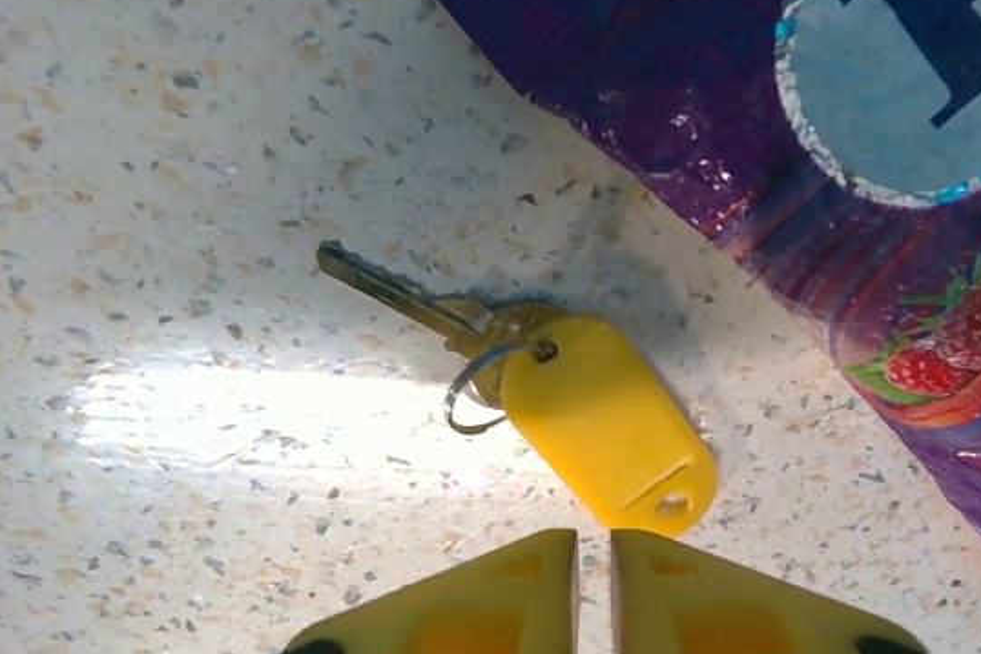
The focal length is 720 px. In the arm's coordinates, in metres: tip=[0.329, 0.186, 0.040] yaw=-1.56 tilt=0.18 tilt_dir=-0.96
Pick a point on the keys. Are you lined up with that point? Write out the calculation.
Keys: at (564, 396)
Where the gripper would land: (574, 474)
Error right in the picture ≈ -0.001 m
Error up in the picture ≈ 0.013 m
Picture right, in the arm's axes = (cos(yaw), sin(yaw)) = (cos(-1.56), sin(-1.56)) = (0.011, -1.000)
Picture up, in the arm's axes = (-sin(yaw), cos(yaw)) = (1.000, 0.011)
Move = error right · picture right + error up · picture up = -0.001 · (0.011, -1.000) + 0.013 · (1.000, 0.011) = (0.013, 0.001) m
Target = tip + move = (0.329, 0.186) + (0.013, 0.001) = (0.342, 0.187) m
Distance to move = √(0.013² + 0.001²) = 0.013 m
Lined up (within 0.02 m)? 0.013 < 0.02, so yes
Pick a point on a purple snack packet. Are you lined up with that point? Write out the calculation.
Purple snack packet: at (910, 130)
Where the gripper would land: (574, 474)
Error right in the picture ≈ 0.038 m
Error up in the picture ≈ 0.054 m
Picture right, in the arm's axes = (cos(yaw), sin(yaw)) = (cos(-1.56), sin(-1.56)) = (0.011, -1.000)
Picture up, in the arm's axes = (-sin(yaw), cos(yaw)) = (1.000, 0.011)
Move = error right · picture right + error up · picture up = 0.038 · (0.011, -1.000) + 0.054 · (1.000, 0.011) = (0.054, -0.037) m
Target = tip + move = (0.329, 0.186) + (0.054, -0.037) = (0.383, 0.149) m
Distance to move = √(0.054² + (-0.037)²) = 0.065 m
Lined up (within 0.02 m)? 0.065 ≥ 0.02, so no
